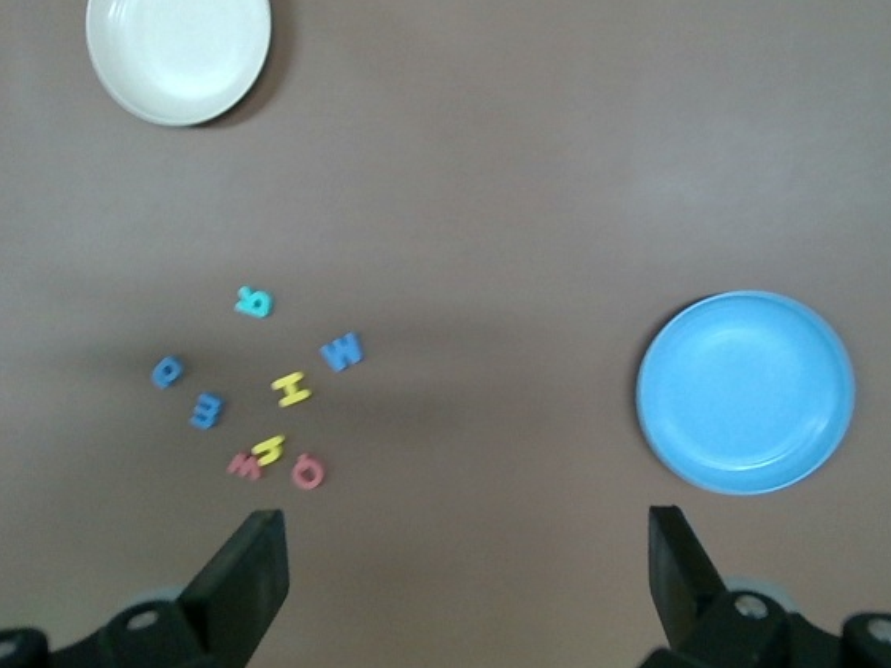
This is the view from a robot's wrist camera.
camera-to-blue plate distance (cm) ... 60.2
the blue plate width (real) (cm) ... 20.1
